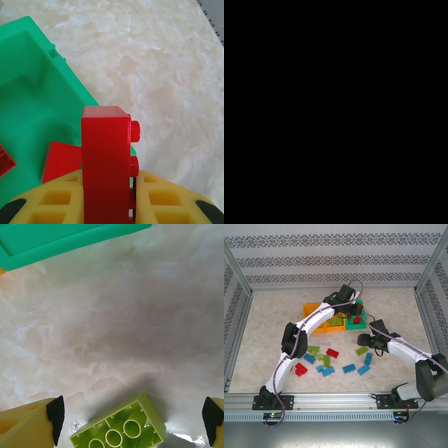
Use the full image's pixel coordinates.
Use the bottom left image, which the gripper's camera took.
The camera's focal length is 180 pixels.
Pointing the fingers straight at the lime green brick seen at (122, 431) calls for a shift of 0.3 in left and 1.7 in down.
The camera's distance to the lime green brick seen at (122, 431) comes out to 5.0 in.
